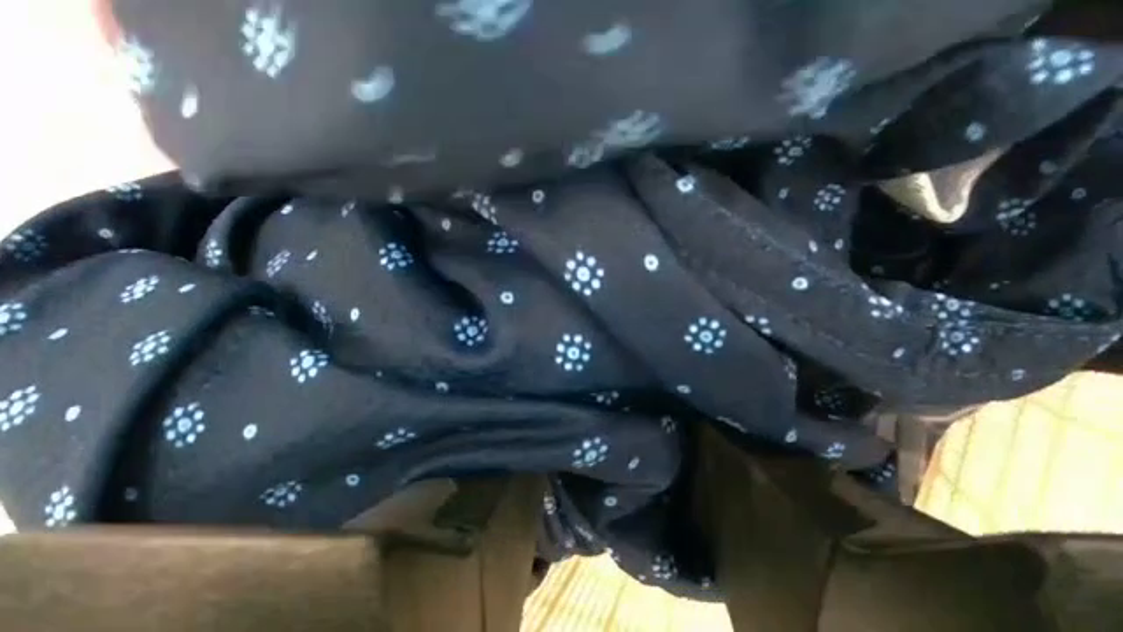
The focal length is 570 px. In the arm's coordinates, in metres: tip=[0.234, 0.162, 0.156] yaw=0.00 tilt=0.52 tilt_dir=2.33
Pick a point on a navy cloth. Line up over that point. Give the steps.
Navy cloth: at (597, 351)
Spot straight below the gripper: (619, 422)
Gap right in the image ≈ 0.008 m, ignoring height (the point only appears left of the landing spot because of the viewpoint)
Gap up in the image ≈ 0.015 m
Image right, in the arm's axes = (cos(yaw), sin(yaw)) = (cos(0.00), sin(0.00)) = (1.000, 0.000)
Image up, in the arm's axes = (-sin(yaw), cos(yaw)) = (0.000, 1.000)
Move = gap right × image right + gap up × image up = 0.008 × (1.000, 0.000) + 0.015 × (0.000, 1.000) = (0.008, 0.015) m
Target = tip + move = (0.234, 0.162) + (0.008, 0.015) = (0.242, 0.177) m
Length of the move = √(0.008² + 0.015²) = 0.017 m
Already lined up (within 0.02 m)? 0.017 < 0.02, so yes
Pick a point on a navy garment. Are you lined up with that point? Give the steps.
Navy garment: at (613, 474)
Spot straight below the gripper: (619, 422)
Gap right in the image ≈ 0.008 m
Gap up in the image ≈ -0.002 m
Image right, in the arm's axes = (cos(yaw), sin(yaw)) = (cos(0.00), sin(0.00)) = (1.000, 0.000)
Image up, in the arm's axes = (-sin(yaw), cos(yaw)) = (0.000, 1.000)
Move = gap right × image right + gap up × image up = 0.008 × (1.000, 0.000) + (-0.002) × (0.000, 1.000) = (0.008, -0.002) m
Target = tip + move = (0.234, 0.162) + (0.008, -0.002) = (0.242, 0.160) m
Length of the move = √(0.008² + (-0.002)²) = 0.008 m
Lined up (within 0.02 m)? 0.008 < 0.02, so yes
